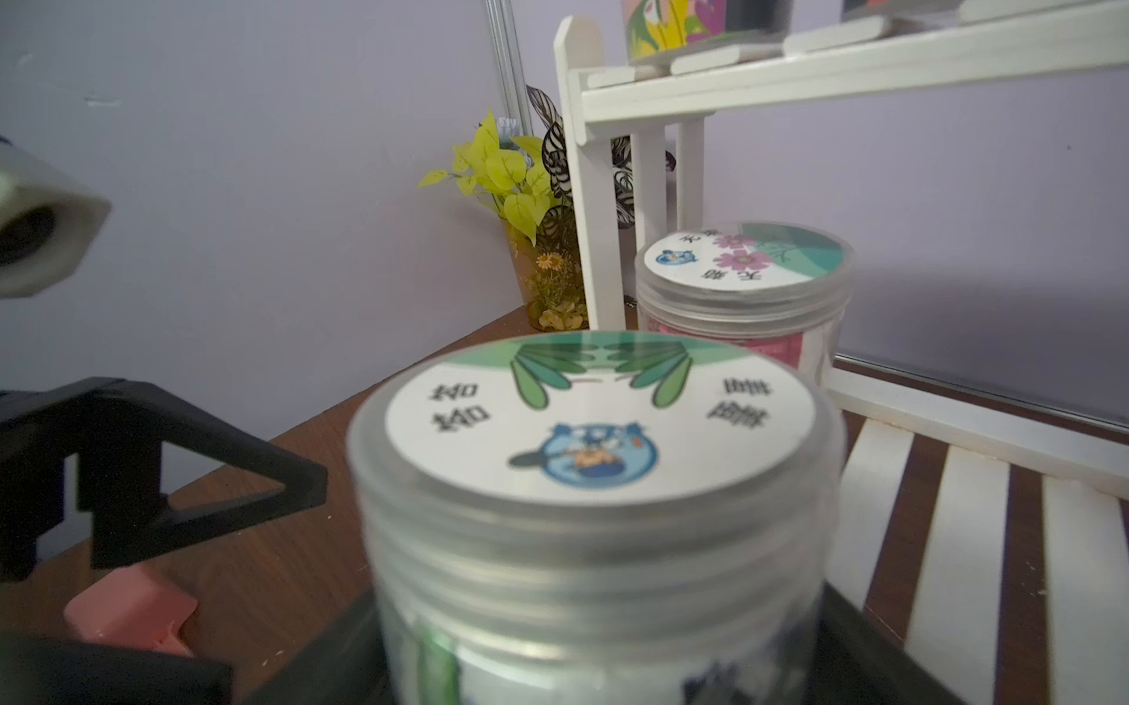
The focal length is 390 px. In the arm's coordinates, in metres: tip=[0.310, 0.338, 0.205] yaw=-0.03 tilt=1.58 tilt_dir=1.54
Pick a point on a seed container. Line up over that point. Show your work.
Seed container: at (599, 420)
Spot straight below the gripper: (605, 583)
Gap right in the picture ≈ 0.005 m
Gap up in the picture ≈ -0.008 m (as if seen from straight overhead; perspective puts the point's pixel above the landing spot)
Picture right, in the arm's axes = (cos(yaw), sin(yaw)) = (cos(-0.03), sin(-0.03)) = (1.000, -0.030)
Picture up, in the arm's axes = (-sin(yaw), cos(yaw)) = (0.030, 1.000)
Move = gap right × picture right + gap up × picture up = 0.005 × (1.000, -0.030) + (-0.008) × (0.030, 1.000) = (0.005, -0.008) m
Target = tip + move = (0.310, 0.338) + (0.005, -0.008) = (0.315, 0.330) m
Length of the move = √(0.005² + (-0.008)²) = 0.009 m
Already lined up (within 0.02 m)? 0.009 < 0.02, so yes
